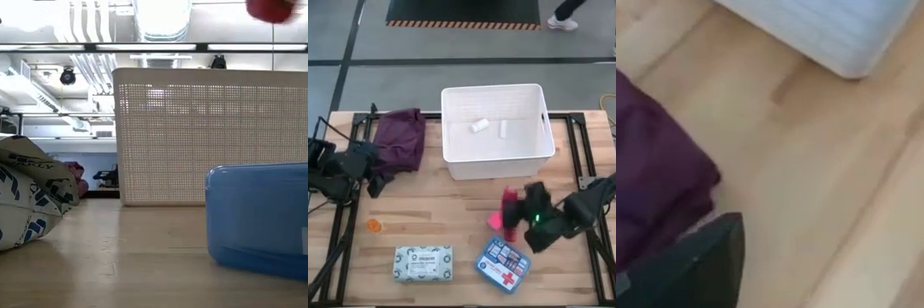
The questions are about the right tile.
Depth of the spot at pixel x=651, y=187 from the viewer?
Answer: 31.4 cm
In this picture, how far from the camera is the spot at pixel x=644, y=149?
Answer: 31.2 cm
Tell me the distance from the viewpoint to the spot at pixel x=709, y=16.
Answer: 45.3 cm
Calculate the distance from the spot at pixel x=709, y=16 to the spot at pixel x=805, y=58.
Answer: 10.1 cm
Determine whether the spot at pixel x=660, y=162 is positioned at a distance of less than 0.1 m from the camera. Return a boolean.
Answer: False
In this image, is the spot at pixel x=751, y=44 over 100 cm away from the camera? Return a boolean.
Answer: False
